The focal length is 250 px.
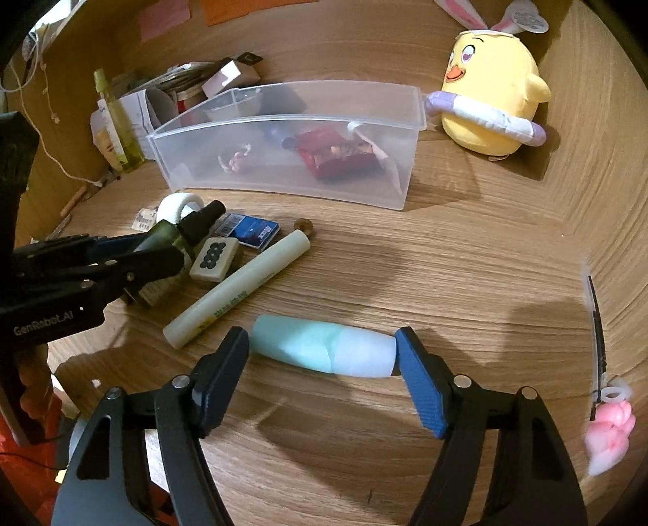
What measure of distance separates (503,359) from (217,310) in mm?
166

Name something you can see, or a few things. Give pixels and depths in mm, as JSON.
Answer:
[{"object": "blue tube", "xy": [324, 350], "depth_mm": 107}]

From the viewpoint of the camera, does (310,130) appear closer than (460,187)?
Yes

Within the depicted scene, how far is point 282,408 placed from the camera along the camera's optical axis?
0.106 meters

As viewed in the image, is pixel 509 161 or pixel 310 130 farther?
pixel 509 161

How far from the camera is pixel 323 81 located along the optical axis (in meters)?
0.239

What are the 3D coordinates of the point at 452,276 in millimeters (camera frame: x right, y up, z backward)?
(86, -4, -144)

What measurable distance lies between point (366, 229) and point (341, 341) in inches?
3.72

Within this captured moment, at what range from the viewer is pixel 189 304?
0.149 m

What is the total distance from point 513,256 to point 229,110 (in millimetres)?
373

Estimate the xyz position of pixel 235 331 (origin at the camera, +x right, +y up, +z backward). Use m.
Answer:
(-0.038, -0.028, -0.106)

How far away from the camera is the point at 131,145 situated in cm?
31.0

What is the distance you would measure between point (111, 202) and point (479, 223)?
462mm

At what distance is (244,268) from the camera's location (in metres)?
0.145

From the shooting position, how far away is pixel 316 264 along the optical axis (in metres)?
0.161

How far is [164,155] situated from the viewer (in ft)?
0.675

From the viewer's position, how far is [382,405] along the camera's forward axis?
0.103 metres
